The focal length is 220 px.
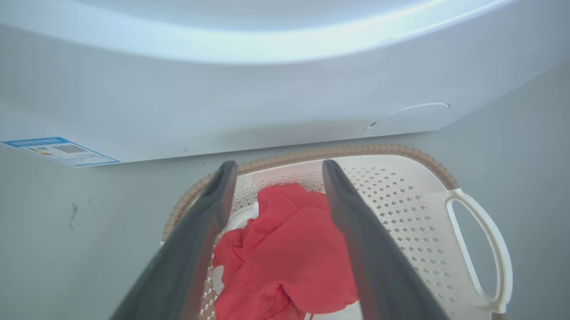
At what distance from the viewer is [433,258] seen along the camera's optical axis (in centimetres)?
26.0

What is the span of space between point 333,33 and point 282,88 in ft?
0.196

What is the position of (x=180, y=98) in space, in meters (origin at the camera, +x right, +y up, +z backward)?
(-0.092, 0.050, -0.194)

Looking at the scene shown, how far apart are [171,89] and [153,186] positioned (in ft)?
0.766

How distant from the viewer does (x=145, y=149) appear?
0.985 ft

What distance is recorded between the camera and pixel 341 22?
0.511 ft

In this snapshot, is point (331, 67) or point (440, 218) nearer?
point (331, 67)

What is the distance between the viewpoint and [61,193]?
13.39 inches

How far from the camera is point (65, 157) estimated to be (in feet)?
0.962

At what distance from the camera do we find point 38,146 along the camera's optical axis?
25.1cm

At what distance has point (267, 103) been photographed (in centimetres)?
21.8

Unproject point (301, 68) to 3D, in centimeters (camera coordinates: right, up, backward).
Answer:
(1.4, 6.8, -17.4)

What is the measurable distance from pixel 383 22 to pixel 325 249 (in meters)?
0.209

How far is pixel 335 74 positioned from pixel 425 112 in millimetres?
165

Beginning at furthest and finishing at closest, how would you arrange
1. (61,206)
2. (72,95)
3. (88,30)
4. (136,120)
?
(61,206) > (136,120) > (72,95) > (88,30)

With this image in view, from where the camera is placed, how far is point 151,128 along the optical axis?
0.802ft

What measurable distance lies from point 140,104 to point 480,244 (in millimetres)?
527

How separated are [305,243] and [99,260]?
1.026 feet

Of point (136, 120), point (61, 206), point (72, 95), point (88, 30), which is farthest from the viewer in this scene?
point (61, 206)

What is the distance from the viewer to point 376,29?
0.521ft

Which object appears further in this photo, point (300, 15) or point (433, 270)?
point (433, 270)

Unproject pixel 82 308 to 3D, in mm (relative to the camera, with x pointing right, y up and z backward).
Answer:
(-285, -219, -293)
